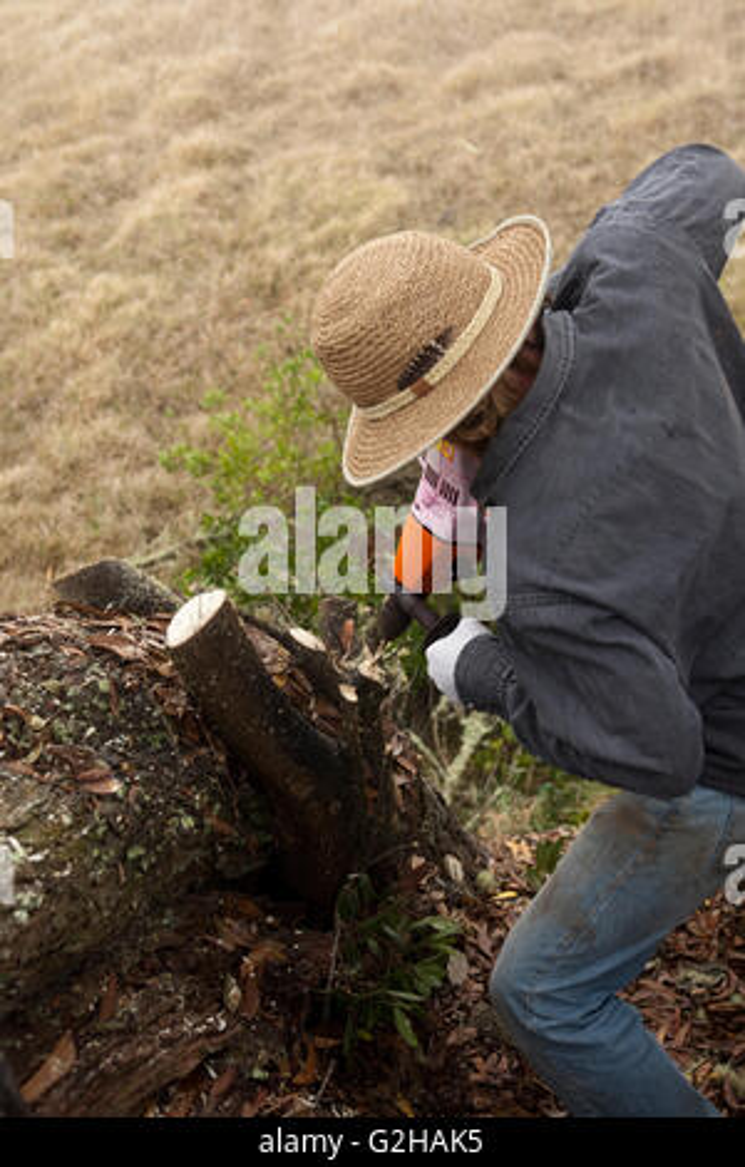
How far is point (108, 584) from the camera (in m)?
3.000
